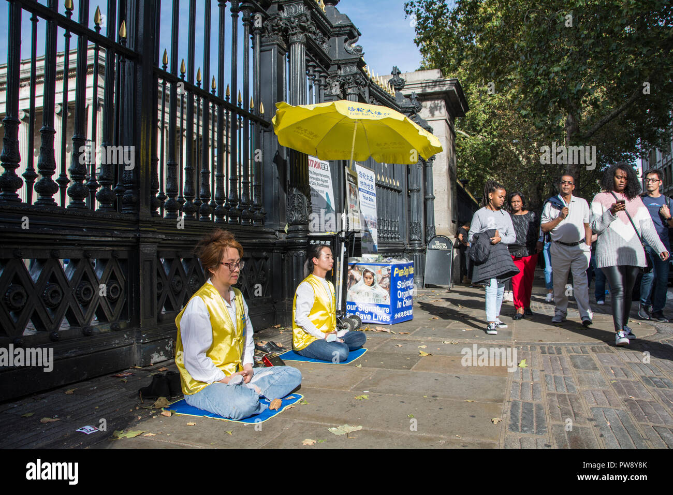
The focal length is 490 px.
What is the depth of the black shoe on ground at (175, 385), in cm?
366.0
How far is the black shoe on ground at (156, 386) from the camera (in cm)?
359.8
